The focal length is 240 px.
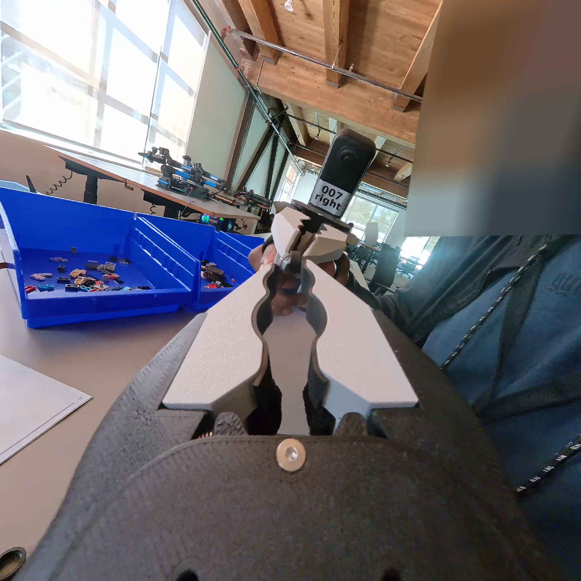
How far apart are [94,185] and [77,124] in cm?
103.6

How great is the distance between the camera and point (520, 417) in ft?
0.631

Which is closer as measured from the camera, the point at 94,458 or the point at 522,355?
the point at 94,458

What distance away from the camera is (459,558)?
0.126 feet

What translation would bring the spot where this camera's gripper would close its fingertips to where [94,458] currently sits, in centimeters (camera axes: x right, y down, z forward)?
(-4.3, 5.3, -9.9)

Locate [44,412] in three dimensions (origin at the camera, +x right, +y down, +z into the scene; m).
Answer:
(-0.222, 0.110, 0.220)

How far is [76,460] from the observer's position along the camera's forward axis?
0.198 metres

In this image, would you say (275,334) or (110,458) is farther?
(275,334)

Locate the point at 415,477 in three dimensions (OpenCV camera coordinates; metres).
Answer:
(0.024, 0.036, 0.047)

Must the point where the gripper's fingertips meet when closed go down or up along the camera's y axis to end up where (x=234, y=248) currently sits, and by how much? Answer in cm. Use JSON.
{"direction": "up", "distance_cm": 9.9}

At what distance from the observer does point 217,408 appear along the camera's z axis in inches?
2.50

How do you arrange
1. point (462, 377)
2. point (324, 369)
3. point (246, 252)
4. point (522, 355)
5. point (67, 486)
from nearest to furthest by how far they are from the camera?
point (324, 369)
point (67, 486)
point (522, 355)
point (462, 377)
point (246, 252)

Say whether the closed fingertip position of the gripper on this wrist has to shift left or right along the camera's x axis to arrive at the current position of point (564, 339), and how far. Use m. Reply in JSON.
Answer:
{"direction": "right", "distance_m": 0.207}

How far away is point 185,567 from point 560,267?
30.2cm

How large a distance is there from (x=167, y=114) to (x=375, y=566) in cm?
455.1

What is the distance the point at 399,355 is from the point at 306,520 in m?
0.051

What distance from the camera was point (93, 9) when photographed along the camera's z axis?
87.40 inches

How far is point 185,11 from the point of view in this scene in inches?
119.38

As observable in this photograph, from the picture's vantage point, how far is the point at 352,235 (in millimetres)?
248

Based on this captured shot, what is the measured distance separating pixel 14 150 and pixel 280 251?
3.192 meters

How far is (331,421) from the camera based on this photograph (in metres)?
0.292

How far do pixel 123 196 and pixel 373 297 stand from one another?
12.323 ft

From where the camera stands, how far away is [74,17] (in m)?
2.120

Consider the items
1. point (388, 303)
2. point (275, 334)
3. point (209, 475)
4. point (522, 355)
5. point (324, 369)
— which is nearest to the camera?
point (209, 475)

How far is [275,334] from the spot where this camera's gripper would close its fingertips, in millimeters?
363

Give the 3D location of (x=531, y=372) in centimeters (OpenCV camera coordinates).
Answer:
(19.1, 6.5, 19.3)

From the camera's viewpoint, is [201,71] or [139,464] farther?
[201,71]
